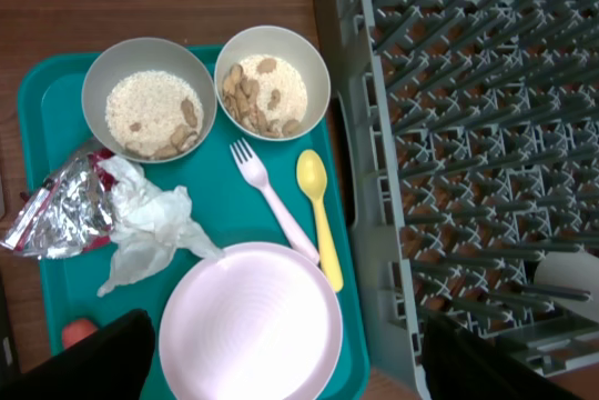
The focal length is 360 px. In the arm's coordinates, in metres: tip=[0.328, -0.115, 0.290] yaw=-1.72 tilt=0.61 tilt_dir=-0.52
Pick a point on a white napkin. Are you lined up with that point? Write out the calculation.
White napkin: pixel (156, 228)
Where the gripper would land if it went straight down: (220, 262)
Error right in the picture ≈ -0.060 m
Error up in the picture ≈ 0.032 m
Picture right, in the arm's axes = (cos(yaw), sin(yaw)) = (cos(-1.72), sin(-1.72)) = (-0.149, -0.989)
Picture up, in the arm's axes = (-sin(yaw), cos(yaw)) = (0.989, -0.149)
Move = error right × picture right + error up × picture up = -0.060 × (-0.149, -0.989) + 0.032 × (0.989, -0.149) = (0.041, 0.055) m
New position = tip + move = (0.328, -0.115) + (0.041, 0.055) = (0.369, -0.060) m
Distance to move = √(0.041² + 0.055²) = 0.069 m
Lined up (within 0.02 m)? 0.069 ≥ 0.02, so no
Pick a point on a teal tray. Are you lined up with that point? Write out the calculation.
Teal tray: pixel (230, 207)
Where the gripper would land if it went straight down: (220, 262)
Error right in the picture ≈ 0.010 m
Error up in the picture ≈ 0.057 m
Picture right, in the arm's axes = (cos(yaw), sin(yaw)) = (cos(-1.72), sin(-1.72)) = (-0.149, -0.989)
Picture up, in the arm's axes = (-sin(yaw), cos(yaw)) = (0.989, -0.149)
Move = error right × picture right + error up × picture up = 0.010 × (-0.149, -0.989) + 0.057 × (0.989, -0.149) = (0.055, -0.018) m
New position = tip + move = (0.328, -0.115) + (0.055, -0.018) = (0.383, -0.133) m
Distance to move = √(0.055² + (-0.018)²) = 0.058 m
Lined up (within 0.02 m)? 0.058 ≥ 0.02, so no
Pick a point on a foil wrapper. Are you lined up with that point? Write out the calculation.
Foil wrapper: pixel (62, 226)
Where the gripper would land if it went straight down: (220, 262)
Error right in the picture ≈ -0.141 m
Error up in the picture ≈ 0.032 m
Picture right, in the arm's axes = (cos(yaw), sin(yaw)) = (cos(-1.72), sin(-1.72)) = (-0.149, -0.989)
Picture up, in the arm's axes = (-sin(yaw), cos(yaw)) = (0.989, -0.149)
Move = error right × picture right + error up × picture up = -0.141 × (-0.149, -0.989) + 0.032 × (0.989, -0.149) = (0.053, 0.135) m
New position = tip + move = (0.328, -0.115) + (0.053, 0.135) = (0.381, 0.020) m
Distance to move = √(0.053² + 0.135²) = 0.145 m
Lined up (within 0.02 m)? 0.145 ≥ 0.02, so no
